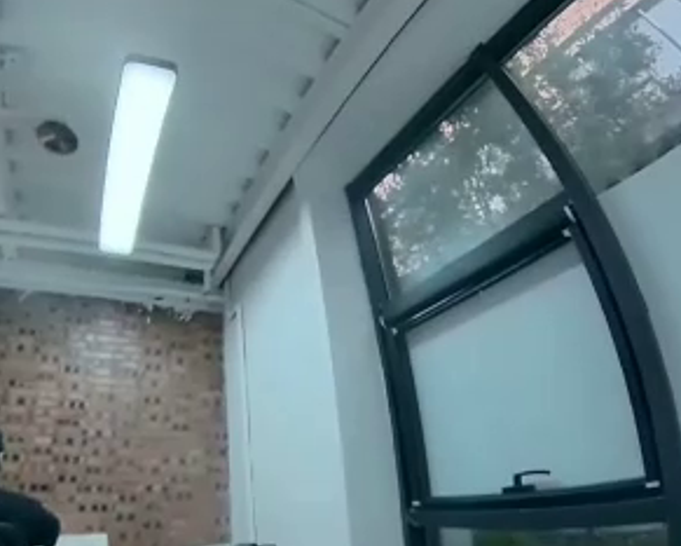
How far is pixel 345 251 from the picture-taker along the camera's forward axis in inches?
95.23

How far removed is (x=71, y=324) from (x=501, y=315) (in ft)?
11.46

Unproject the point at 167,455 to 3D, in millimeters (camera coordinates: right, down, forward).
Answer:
(-1532, 1630, 2618)

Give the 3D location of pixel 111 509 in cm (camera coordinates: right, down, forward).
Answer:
(-187.7, 195.4, 208.3)

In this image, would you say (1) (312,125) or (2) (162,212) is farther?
(2) (162,212)

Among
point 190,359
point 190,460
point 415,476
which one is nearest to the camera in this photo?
point 415,476

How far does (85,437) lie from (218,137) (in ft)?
9.11

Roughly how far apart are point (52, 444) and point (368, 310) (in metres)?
2.85

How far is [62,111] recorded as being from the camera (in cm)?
195.2

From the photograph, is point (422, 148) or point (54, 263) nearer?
point (422, 148)

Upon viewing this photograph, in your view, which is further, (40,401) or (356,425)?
(40,401)

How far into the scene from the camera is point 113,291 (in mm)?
3050

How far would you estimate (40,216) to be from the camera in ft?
8.47

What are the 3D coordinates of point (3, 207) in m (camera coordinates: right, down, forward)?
(-2.698, -0.743, 2.152)

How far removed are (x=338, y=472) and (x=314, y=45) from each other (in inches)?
99.06

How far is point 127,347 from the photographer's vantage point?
2944 mm

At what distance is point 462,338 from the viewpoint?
1.81 metres

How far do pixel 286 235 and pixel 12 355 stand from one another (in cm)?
272.7

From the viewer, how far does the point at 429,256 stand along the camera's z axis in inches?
83.52

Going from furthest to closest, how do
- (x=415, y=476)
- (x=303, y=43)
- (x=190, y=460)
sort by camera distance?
(x=190, y=460), (x=303, y=43), (x=415, y=476)

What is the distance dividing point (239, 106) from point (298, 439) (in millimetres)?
2292

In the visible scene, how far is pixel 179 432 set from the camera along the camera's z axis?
2804mm

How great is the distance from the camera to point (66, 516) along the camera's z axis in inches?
72.49
